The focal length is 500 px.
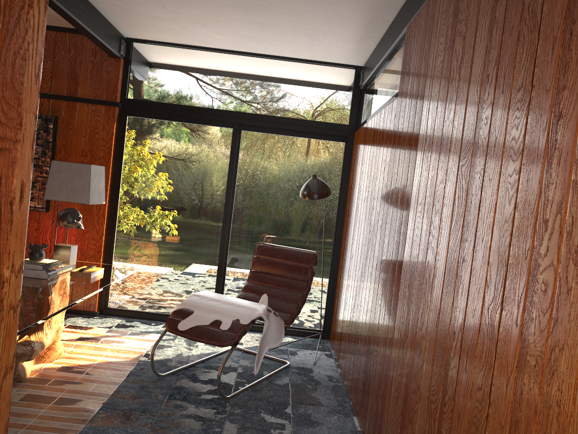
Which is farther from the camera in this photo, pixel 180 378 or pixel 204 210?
pixel 204 210

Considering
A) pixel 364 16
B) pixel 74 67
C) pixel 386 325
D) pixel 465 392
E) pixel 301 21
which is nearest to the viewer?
pixel 465 392

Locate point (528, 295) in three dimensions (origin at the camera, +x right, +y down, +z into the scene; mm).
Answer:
(580, 191, 1215)

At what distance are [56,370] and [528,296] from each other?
305cm

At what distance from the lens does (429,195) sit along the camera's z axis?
211cm

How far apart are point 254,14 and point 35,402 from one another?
287 cm

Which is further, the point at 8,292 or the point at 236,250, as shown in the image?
the point at 236,250

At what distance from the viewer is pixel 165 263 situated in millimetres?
4699

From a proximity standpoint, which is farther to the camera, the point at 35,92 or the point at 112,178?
the point at 112,178

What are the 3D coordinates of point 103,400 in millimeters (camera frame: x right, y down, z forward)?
(-1085, 1072, 2921)

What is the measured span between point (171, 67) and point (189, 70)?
17cm

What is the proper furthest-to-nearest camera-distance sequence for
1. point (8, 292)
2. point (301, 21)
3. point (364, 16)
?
point (301, 21), point (364, 16), point (8, 292)

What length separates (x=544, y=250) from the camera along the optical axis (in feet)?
3.82

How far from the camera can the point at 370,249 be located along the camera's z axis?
3262 millimetres

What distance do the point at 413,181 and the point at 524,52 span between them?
105cm

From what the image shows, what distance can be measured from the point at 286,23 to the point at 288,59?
2.97ft

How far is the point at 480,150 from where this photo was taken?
1.62 meters

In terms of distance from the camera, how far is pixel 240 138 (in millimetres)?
4697

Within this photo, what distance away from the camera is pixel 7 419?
3.29 ft

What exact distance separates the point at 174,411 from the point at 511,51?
252 centimetres

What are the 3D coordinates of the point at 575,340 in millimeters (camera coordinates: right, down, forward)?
(578, 249, 1011)

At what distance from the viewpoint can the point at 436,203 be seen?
78.9 inches

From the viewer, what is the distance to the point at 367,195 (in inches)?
143
